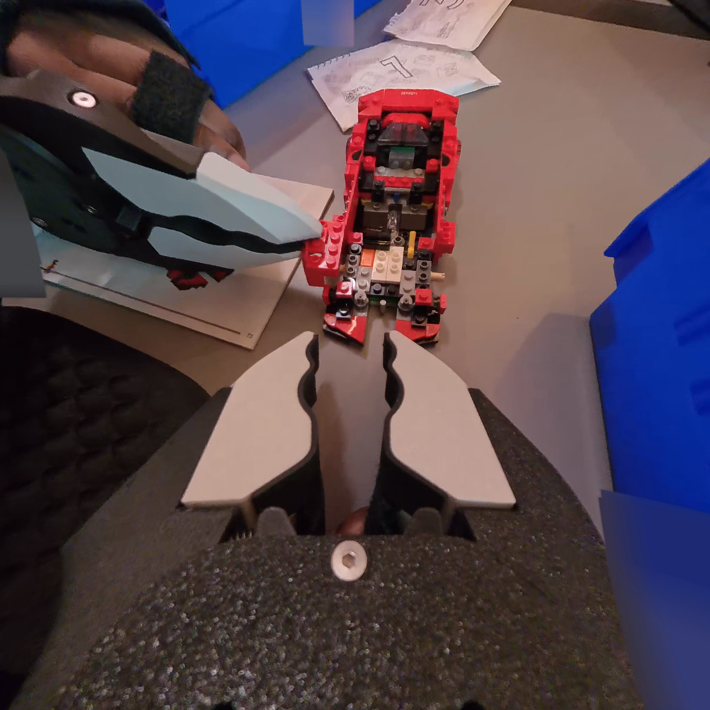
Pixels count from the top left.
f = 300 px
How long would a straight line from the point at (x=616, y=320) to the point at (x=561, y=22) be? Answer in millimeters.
I'd say 321 mm.

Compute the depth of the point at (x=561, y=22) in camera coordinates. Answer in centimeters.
I'd estimate 27.0 cm.

